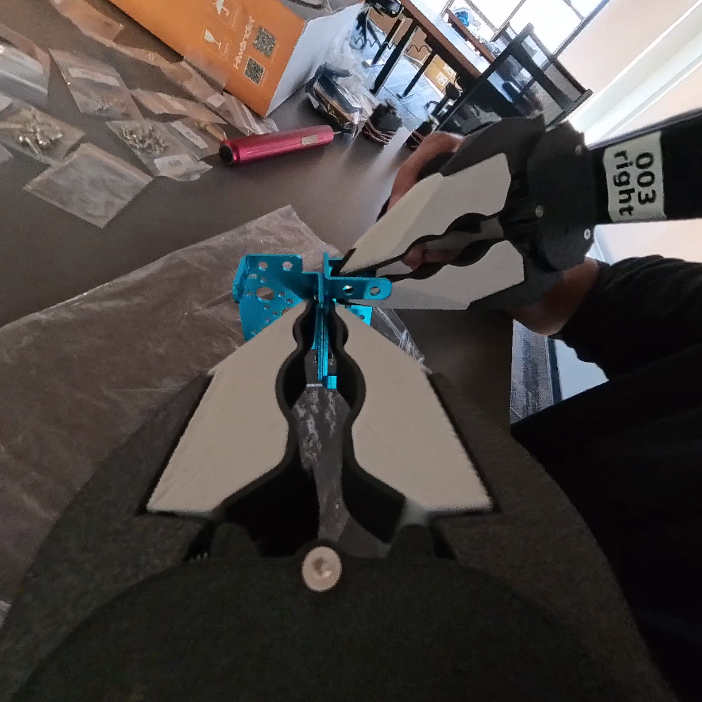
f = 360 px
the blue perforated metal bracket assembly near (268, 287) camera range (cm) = 14.7
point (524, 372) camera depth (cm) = 215.1
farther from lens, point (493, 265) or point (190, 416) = point (493, 265)
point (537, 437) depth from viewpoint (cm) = 31.0
